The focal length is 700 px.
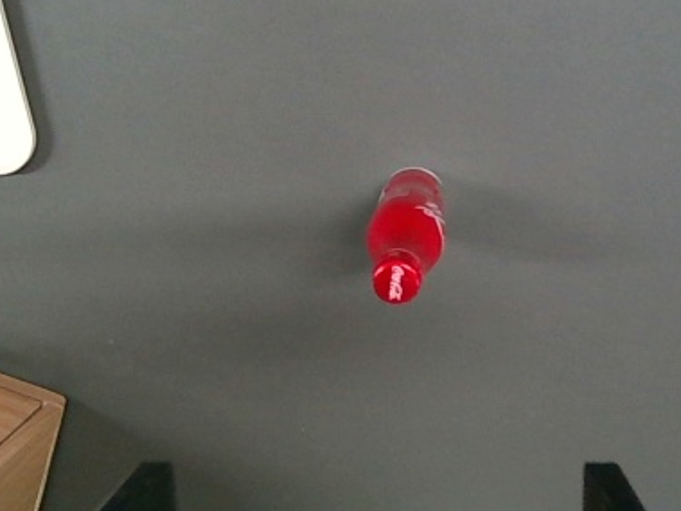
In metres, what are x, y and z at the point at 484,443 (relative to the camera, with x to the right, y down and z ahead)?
(0.133, 0.173, 0.631)

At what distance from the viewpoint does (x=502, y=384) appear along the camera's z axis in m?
0.609

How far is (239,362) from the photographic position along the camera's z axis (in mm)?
639

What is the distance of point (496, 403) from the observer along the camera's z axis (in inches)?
24.26

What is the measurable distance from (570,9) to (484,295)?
0.240 metres

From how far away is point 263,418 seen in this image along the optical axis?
0.655 m

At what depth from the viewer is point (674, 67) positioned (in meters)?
0.502

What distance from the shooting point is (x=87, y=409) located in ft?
2.224

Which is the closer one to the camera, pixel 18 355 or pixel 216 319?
pixel 216 319

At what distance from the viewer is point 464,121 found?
53.9cm

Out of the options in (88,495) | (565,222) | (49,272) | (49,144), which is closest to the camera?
(565,222)

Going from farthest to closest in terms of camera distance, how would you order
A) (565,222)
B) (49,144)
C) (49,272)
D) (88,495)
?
(88,495) > (49,272) > (49,144) > (565,222)

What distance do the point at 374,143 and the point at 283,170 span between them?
0.079 metres

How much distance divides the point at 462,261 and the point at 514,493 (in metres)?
0.238

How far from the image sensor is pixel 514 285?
0.578 m

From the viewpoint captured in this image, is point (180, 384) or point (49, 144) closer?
point (49, 144)

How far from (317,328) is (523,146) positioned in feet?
0.777

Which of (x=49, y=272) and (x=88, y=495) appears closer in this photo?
(x=49, y=272)

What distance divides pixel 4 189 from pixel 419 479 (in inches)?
17.64

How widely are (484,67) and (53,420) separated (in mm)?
493

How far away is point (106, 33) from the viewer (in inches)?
21.96

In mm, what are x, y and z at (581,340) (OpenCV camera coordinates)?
(209, 74, 585)

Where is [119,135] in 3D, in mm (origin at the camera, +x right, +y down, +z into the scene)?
(-179, -98, 585)
